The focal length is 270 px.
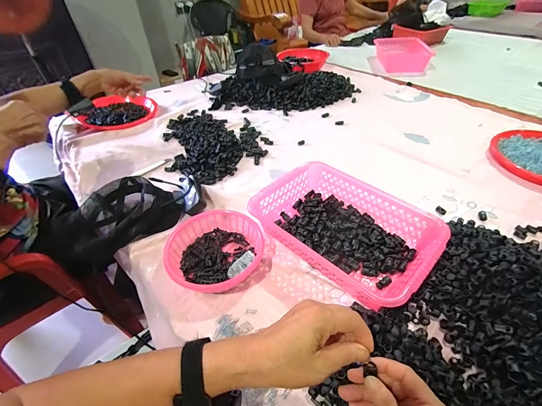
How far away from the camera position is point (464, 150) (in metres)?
0.760

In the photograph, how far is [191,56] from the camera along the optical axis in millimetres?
1494

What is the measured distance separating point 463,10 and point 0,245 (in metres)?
3.003

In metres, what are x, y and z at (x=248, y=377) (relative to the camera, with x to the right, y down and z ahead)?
(-0.021, 0.162, 0.253)

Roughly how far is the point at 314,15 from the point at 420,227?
5.898 ft

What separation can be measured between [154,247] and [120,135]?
0.543 m

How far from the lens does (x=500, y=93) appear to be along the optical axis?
1064mm

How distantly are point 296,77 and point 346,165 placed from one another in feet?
1.666

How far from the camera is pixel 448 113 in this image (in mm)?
925

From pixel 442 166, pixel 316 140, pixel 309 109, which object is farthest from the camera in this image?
pixel 309 109

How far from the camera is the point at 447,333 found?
1.305 feet

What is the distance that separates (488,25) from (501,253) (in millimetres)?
2170

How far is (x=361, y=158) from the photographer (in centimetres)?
74.2

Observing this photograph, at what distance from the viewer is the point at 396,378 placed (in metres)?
0.278

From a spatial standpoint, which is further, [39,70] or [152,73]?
[152,73]

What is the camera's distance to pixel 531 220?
1.823 ft

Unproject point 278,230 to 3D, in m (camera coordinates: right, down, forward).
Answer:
(0.014, 0.050, 0.499)

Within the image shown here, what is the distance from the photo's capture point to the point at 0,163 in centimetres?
48.7

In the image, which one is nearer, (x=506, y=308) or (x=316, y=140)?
(x=506, y=308)

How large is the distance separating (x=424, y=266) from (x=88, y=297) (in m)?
0.799

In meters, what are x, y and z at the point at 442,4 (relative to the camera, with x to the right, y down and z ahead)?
(1.159, -1.337, 1.836)

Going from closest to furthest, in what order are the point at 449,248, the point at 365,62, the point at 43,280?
the point at 449,248 < the point at 43,280 < the point at 365,62

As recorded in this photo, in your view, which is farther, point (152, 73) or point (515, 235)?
point (152, 73)
